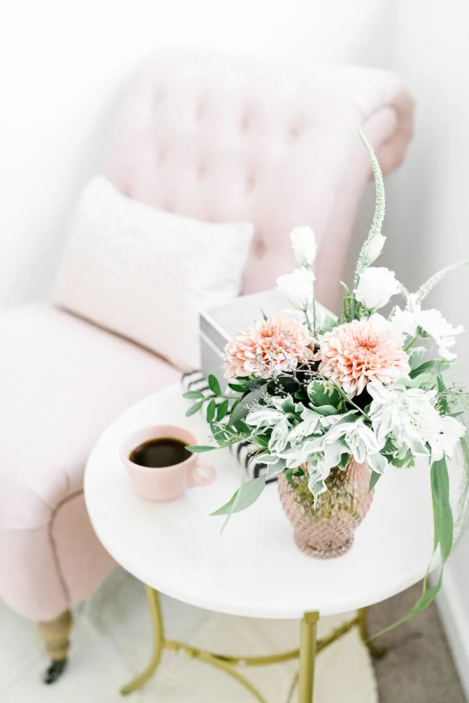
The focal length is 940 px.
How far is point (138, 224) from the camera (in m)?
1.622
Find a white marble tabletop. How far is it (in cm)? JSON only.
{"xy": [250, 535], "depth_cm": 118.3}
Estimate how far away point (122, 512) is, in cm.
121.0
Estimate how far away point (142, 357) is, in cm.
160.4
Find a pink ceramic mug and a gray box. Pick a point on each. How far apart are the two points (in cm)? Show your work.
Pink ceramic mug: at (166, 474), depth ≈ 117.1 cm
Gray box: at (236, 323), depth ≈ 128.3 cm
Offset in the image plane ≈ 21.0 cm
Depth offset = 128.3 − 117.1 = 11.2 cm
Straight-line distance = √(offset in the image plane² + depth offset²) = √(21.0² + 11.2²) = 23.8 cm
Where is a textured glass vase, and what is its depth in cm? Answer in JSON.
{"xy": [327, 510], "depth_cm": 107.2}
